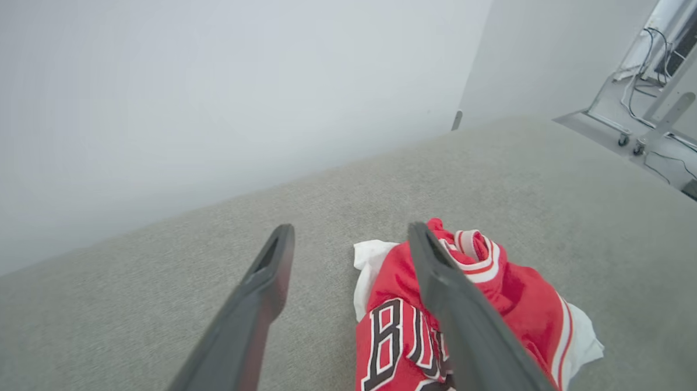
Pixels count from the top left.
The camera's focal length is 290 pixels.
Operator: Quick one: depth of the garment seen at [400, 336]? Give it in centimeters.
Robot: It's roughly 20 centimeters from the lens.
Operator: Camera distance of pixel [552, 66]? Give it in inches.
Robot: 39 inches, roughly.
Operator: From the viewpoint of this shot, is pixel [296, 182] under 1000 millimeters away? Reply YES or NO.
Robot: YES
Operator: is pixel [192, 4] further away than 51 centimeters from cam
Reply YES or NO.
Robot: NO
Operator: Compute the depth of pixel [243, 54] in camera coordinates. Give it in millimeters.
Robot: Approximately 407 millimeters.
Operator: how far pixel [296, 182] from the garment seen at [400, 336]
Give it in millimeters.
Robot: 281 millimeters
